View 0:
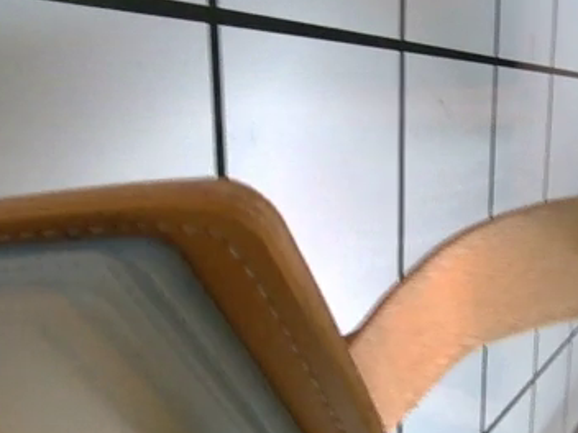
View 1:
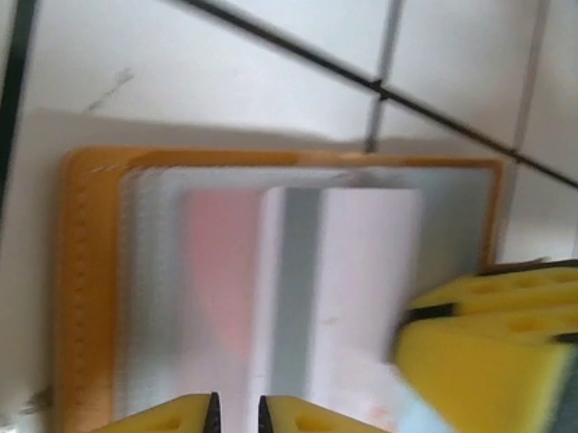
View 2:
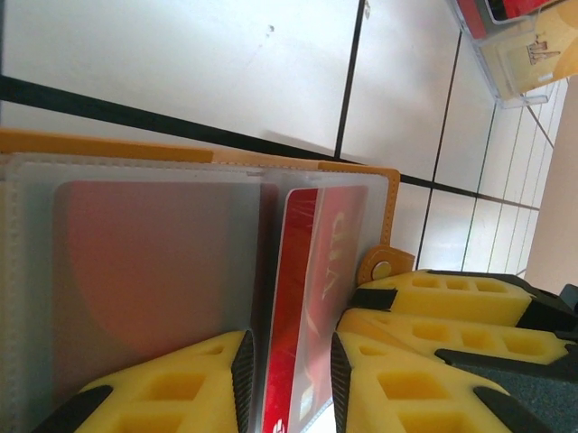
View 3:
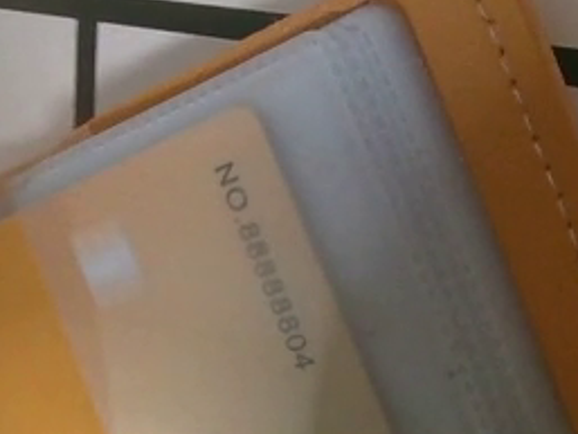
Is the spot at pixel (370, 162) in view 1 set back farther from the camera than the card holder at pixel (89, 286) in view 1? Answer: Yes
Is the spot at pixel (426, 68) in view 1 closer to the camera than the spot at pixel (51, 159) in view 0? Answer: No
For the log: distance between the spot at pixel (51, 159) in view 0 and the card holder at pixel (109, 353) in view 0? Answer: 0.07 metres
